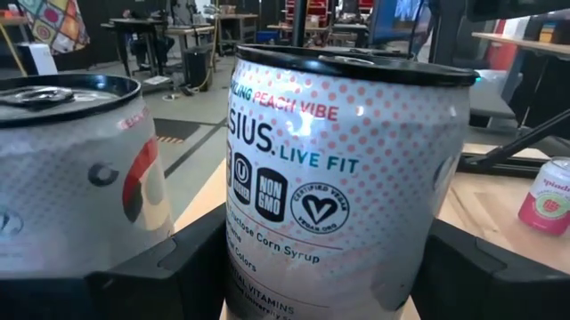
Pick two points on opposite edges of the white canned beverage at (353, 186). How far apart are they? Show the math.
Real span ≈ 5.4 cm
Opposite edges: (227, 181), (446, 191)
Span in the image = √((446 - 227)² + (191 - 181)²) = 219 px
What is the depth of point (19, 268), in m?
0.078
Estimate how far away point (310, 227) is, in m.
0.063
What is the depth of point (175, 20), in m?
4.475
